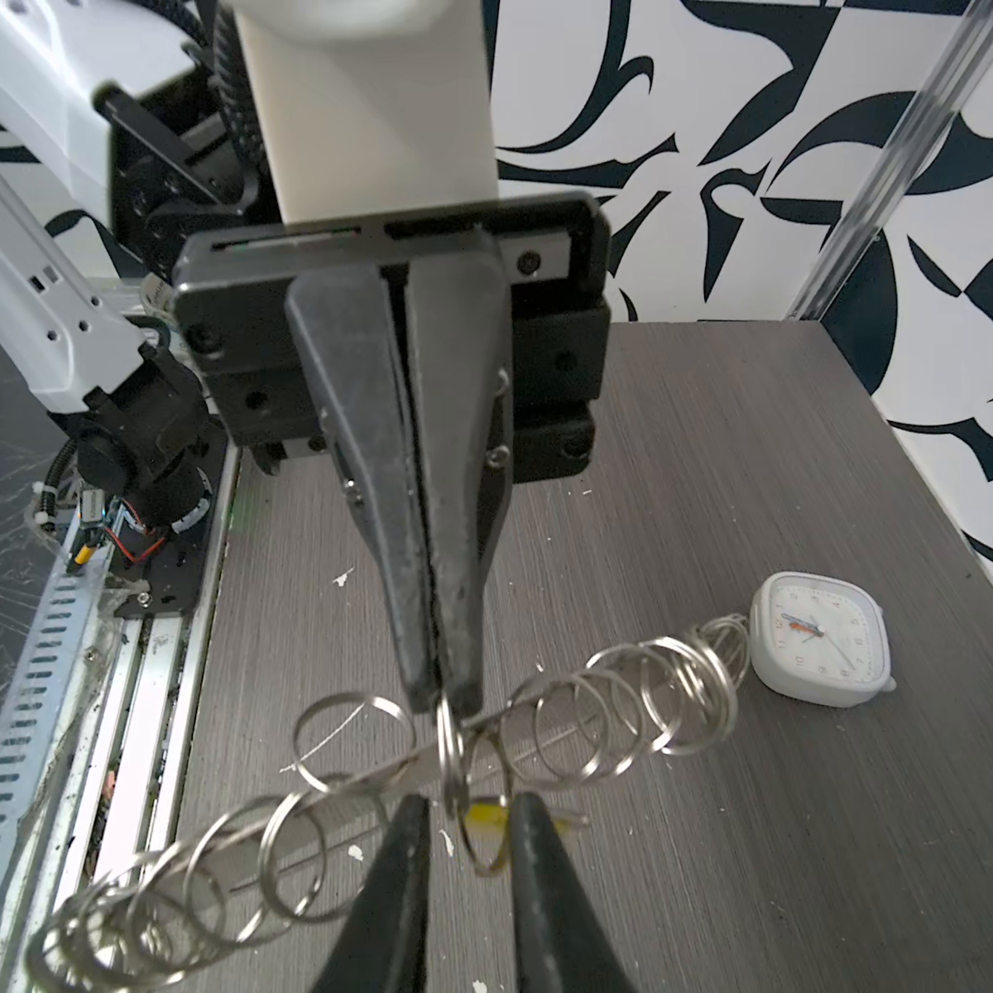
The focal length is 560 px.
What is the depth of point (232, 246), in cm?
12.9
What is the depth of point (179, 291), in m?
0.116
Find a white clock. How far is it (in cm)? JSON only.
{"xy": [817, 626], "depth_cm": 44.6}
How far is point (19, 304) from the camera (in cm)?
33.1
